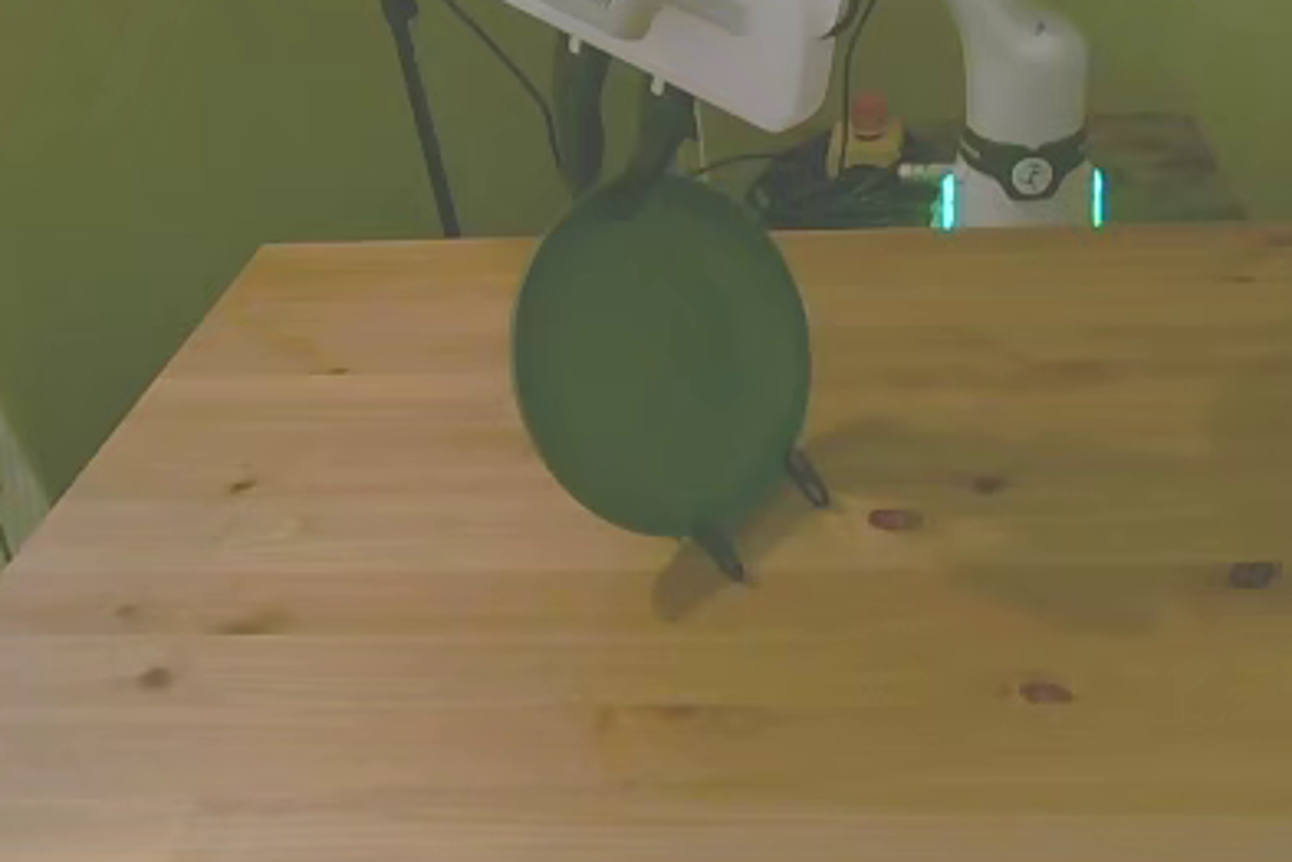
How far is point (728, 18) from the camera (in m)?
0.567
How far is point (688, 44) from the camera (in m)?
0.581
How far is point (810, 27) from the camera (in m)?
0.555
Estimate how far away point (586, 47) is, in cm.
61.9
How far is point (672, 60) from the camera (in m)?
0.589
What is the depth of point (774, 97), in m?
0.572
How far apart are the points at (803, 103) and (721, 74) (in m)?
0.040
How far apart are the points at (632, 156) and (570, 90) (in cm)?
4.5
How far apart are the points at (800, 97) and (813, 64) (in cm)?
1.6
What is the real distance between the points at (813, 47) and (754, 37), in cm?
2.6
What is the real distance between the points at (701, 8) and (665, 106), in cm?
6.0
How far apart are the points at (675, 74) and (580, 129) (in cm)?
8.3
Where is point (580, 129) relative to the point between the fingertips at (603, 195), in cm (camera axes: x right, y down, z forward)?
-0.7, -3.1, -2.5
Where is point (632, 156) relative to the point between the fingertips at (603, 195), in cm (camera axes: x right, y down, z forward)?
2.2, -1.6, -3.8
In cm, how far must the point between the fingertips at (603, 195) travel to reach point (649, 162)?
5.2
